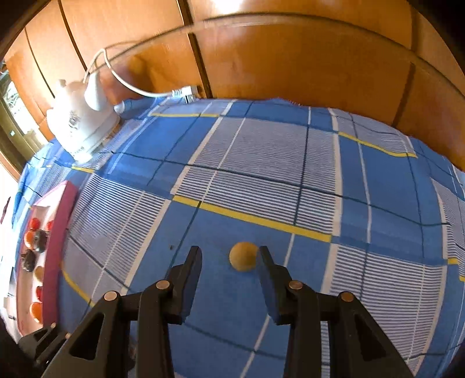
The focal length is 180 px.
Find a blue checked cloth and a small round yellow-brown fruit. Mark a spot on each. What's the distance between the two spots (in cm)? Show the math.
Blue checked cloth: pixel (351, 202), depth ≈ 15.1 cm
Small round yellow-brown fruit: pixel (243, 255), depth ≈ 13.1 cm
Gap across the image ≈ 12.0 cm
Depth gap = 15.1 - 13.1 = 2.0 cm
Straight-line distance = √(gap across the image² + depth gap²) = √(12.0² + 2.0²) = 12.2 cm
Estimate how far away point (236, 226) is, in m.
0.162
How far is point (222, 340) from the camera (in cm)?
11.0
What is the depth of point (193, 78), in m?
0.293
